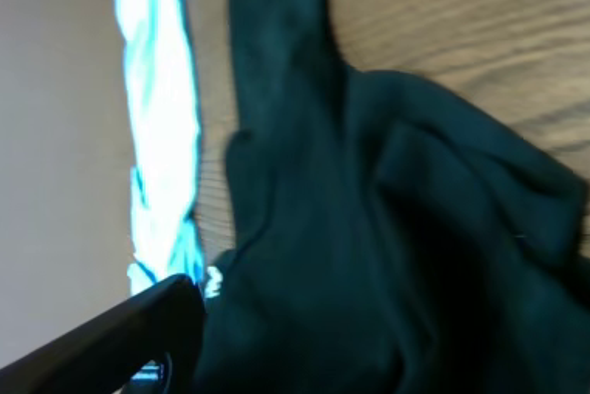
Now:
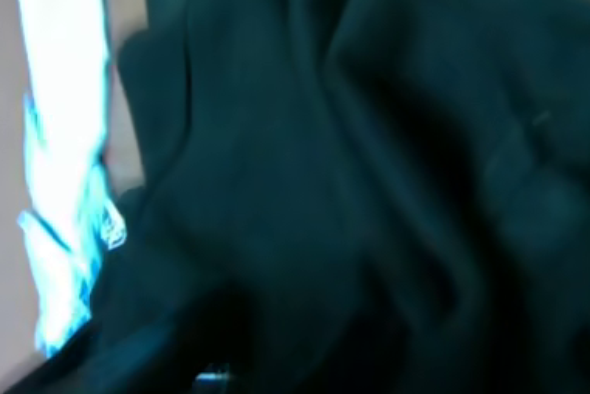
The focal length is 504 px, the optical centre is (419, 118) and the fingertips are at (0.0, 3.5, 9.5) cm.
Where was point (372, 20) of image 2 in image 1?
[402, 155]
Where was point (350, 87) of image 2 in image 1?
[383, 207]
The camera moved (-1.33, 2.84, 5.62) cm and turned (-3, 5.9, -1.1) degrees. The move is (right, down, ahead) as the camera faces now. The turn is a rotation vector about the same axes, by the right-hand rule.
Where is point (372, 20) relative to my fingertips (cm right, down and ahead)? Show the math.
In image 1: (402, 155)
Lens distortion: small
Without the rotation = (402, 155) rotated by (3, -5.9, 1.1) degrees = (349, 128)
Parallax in y = 128 − 20 = 108 px
Pixels from centre = 128 − 118 = 10 px
Depth = (focal length × move down − pixels from centre × move ahead) / parallax = (504 × 2.84 − 10 × 5.62) / 108 = (1431.36 − 56.2) / 108 = 1375.16 / 108 = 12.7 cm
Right of the camera = (x − centre x) × depth / focal length = (372 − 419) × 12.7 / 504 = -1.2 cm
Down from the camera = (y − centre y) × depth / focal length = (20 − 118) × 12.7 / 504 = -2.5 cm
From the fingertips = (right, down, depth) − fingertips = (-1.2, -2.5, 12.7) − (0.0, 3.5, 9.5) = (-1.2, -6.0, 3.2) cm
Between the fingers? no
